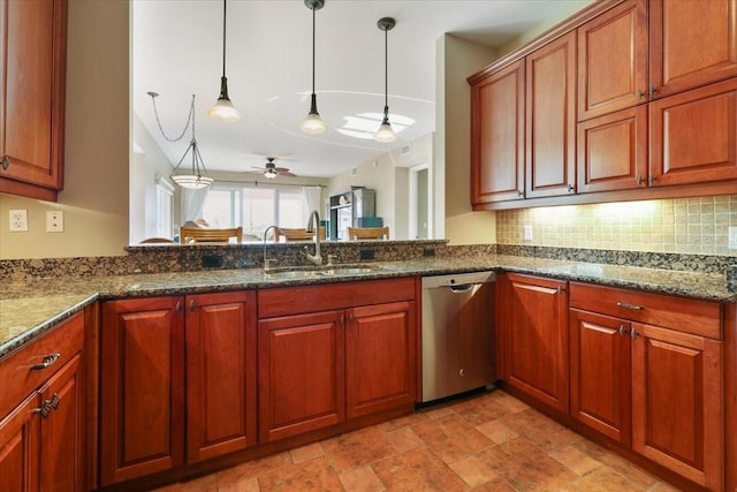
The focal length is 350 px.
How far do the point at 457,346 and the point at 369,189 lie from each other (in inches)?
203

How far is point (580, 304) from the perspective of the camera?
1834 mm

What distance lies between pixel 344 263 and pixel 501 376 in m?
1.32

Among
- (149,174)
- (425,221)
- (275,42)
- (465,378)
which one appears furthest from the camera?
(425,221)

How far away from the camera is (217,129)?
5102mm

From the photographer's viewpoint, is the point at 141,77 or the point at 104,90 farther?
the point at 141,77

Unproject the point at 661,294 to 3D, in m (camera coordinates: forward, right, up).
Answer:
(1.51, 1.27, -0.21)

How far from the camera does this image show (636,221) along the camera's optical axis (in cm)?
210

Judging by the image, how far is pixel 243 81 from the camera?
3.45 m

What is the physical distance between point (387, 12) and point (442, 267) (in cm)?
182

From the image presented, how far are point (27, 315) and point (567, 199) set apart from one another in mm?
2603

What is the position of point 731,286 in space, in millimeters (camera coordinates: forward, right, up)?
(1460, 1525, -169)

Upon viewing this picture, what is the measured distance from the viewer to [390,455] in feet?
5.77

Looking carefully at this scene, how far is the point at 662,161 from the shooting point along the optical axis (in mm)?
1691

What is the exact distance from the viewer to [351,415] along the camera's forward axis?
6.27 ft

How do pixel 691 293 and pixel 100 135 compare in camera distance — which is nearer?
pixel 691 293

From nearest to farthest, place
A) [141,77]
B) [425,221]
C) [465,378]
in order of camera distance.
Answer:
[465,378], [141,77], [425,221]

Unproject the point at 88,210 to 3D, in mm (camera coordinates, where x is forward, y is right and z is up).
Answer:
(1854, -1494, 190)

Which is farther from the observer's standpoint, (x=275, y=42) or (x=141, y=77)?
(x=141, y=77)

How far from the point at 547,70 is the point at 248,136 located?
4.49 metres

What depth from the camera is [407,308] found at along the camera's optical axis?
2.05 metres

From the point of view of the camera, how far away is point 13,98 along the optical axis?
1.36 meters

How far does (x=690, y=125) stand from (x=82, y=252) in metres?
3.06
